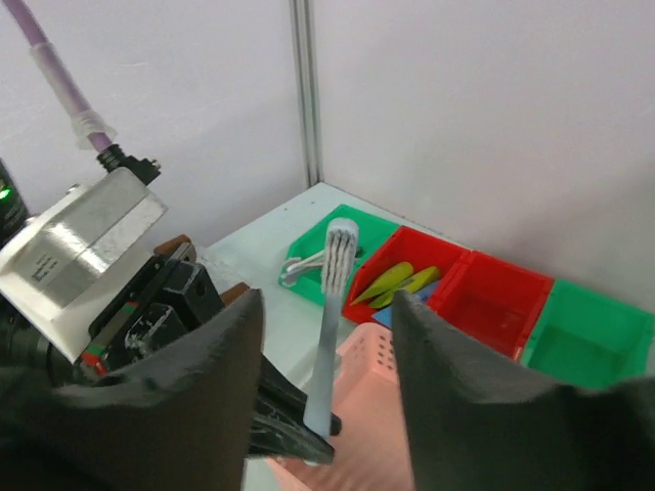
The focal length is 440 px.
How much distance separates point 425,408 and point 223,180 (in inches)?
32.18

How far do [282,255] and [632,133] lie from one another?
1.811 feet

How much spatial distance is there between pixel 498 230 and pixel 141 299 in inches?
26.61

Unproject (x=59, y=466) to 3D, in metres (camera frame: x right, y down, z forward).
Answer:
(-0.023, 0.019, 0.037)

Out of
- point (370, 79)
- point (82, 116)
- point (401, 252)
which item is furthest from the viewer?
point (370, 79)

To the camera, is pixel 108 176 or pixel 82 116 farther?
pixel 82 116

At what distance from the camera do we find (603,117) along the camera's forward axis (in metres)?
0.560

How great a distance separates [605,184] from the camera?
596mm

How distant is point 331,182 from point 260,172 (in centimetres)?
17.1

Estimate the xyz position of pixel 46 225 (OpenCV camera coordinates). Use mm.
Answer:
(-91, -6, 141)

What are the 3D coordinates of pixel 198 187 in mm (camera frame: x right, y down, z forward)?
(-242, -108, 821)

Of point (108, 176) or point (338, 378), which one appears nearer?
point (108, 176)

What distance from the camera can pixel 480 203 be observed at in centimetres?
75.1

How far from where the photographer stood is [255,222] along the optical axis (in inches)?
34.83

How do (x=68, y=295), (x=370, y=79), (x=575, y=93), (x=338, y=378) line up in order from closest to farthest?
(x=68, y=295)
(x=338, y=378)
(x=575, y=93)
(x=370, y=79)

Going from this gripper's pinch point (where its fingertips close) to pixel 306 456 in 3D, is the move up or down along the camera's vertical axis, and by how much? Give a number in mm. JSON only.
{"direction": "down", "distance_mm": 92}

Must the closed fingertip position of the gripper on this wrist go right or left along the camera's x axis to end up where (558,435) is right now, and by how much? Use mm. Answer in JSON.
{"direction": "right", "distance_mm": 23}

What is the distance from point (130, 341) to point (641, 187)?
636 mm

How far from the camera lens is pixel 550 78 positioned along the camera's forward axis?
1.906 ft

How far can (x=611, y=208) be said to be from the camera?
0.605m

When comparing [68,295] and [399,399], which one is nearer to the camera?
[68,295]

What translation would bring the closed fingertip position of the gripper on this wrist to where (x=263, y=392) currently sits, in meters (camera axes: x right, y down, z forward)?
(-0.031, 0.055, 0.069)

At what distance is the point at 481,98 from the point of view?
0.662m

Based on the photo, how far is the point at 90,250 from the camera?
5.68 inches

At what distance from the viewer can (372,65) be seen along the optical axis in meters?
0.771

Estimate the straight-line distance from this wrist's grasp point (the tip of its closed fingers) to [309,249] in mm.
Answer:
572

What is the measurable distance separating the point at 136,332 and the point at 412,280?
0.536 meters
